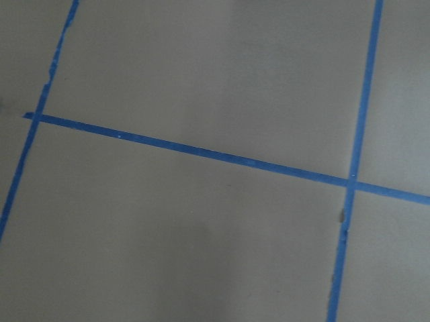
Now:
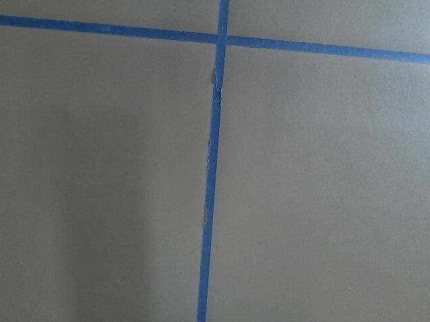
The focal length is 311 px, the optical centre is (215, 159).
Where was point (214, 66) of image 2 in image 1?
[343, 207]
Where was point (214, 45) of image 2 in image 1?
[344, 188]
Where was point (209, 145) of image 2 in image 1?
[332, 281]
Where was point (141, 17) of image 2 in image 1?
[282, 156]
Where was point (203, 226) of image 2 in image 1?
out of view
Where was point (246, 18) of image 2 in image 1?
[376, 169]
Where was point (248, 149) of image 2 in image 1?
[370, 293]
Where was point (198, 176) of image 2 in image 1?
[317, 312]
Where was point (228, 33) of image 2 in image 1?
[358, 180]
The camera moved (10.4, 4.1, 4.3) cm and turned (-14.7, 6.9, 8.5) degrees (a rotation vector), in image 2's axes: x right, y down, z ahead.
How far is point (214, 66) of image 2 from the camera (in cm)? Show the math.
Match in image 1: (343, 207)
Lens distortion: small
With the camera's turn undone = (343, 207) rotated by (14.7, -6.9, -8.5) degrees = (301, 111)
Shift in x = 301 - 214 = 87 px
Pixels from centre = 301 - 215 = 86 px
Depth = (focal length · move right - pixels from centre · move ahead) / shift = (311 · 10.4 - 86 · 4.3) / 87 = (3234.4 - 369.8) / 87 = 2864.6 / 87 = 32.9 cm
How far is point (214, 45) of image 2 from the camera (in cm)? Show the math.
Match in image 1: (344, 188)
Lens distortion: small
With the camera's turn undone = (344, 188) rotated by (14.7, -6.9, -8.5) degrees = (301, 92)
Shift in x = 301 - 214 = 87 px
Pixels from centre = 301 - 215 = 86 px
Depth = (focal length · move right - pixels from centre · move ahead) / shift = (311 · 10.4 - 86 · 4.3) / 87 = (3234.4 - 369.8) / 87 = 2864.6 / 87 = 32.9 cm
